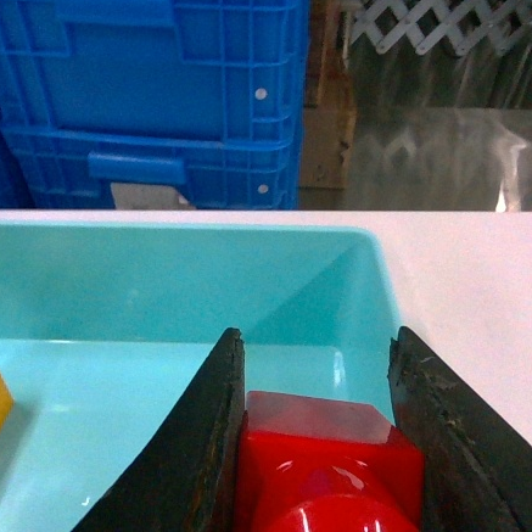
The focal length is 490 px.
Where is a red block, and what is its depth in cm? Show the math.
Position in the image: (325, 465)
Edges: (239, 461), (422, 473)
Size in the image = √((422 − 239)² + (473 − 461)²) = 183 px
Real size ≈ 3.0 cm
Distance from the camera = focal length × real size ÷ size in the image = 490 × 3.0 ÷ 183 = 8.0 cm
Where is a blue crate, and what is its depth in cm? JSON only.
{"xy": [188, 54], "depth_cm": 44.5}
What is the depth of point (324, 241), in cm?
29.6
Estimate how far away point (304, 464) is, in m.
0.076
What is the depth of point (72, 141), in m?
0.511
